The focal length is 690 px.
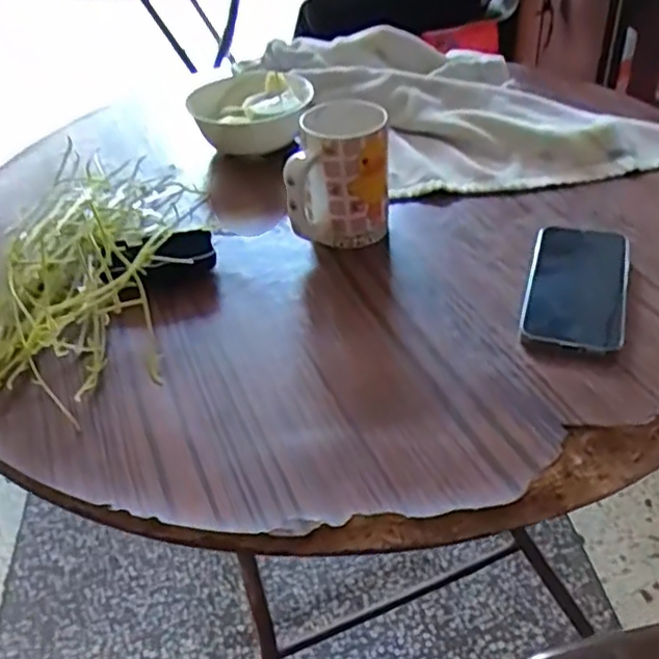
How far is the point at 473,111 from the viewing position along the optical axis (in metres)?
0.857

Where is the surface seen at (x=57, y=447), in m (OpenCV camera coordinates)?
(-0.201, 0.087, 0.512)

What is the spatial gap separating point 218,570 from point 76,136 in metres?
0.776

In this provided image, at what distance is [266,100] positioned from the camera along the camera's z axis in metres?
0.838

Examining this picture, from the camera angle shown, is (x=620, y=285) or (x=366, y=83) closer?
(x=620, y=285)

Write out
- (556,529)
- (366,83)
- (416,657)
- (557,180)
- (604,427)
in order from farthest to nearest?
(556,529), (416,657), (366,83), (557,180), (604,427)

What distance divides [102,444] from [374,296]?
0.862 ft

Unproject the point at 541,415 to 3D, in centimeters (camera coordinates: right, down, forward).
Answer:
(15.1, 6.1, 49.5)

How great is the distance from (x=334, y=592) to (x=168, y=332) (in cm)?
77.1

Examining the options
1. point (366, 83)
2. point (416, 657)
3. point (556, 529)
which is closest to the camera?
point (366, 83)

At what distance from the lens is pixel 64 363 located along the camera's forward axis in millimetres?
576

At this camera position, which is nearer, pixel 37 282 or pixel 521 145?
pixel 37 282

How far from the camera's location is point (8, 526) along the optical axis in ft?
4.465

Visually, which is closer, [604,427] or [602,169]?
[604,427]

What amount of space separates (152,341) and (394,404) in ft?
0.739

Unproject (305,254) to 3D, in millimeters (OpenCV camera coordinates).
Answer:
(-23, -72, 665)

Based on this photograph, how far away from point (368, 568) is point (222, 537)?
83.1 centimetres

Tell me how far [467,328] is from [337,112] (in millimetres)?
250

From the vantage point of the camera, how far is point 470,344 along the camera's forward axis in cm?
55.3

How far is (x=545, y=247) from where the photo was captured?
0.640 meters

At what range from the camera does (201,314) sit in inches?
24.48

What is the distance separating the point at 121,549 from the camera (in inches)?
51.41

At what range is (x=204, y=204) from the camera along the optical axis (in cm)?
75.5
